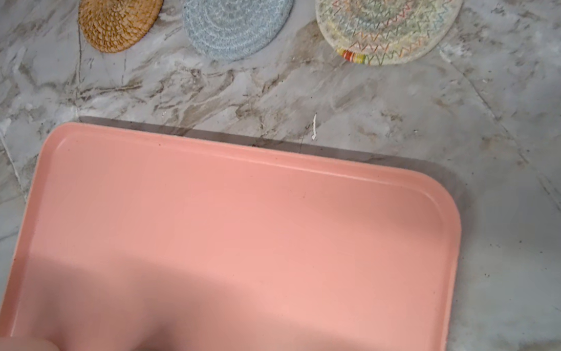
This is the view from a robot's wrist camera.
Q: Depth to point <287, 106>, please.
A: ~27.6 cm
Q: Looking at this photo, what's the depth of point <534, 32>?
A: ~21.8 cm
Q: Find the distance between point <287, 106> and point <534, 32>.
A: ~17.4 cm
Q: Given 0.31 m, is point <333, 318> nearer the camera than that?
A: yes
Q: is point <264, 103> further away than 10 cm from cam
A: yes
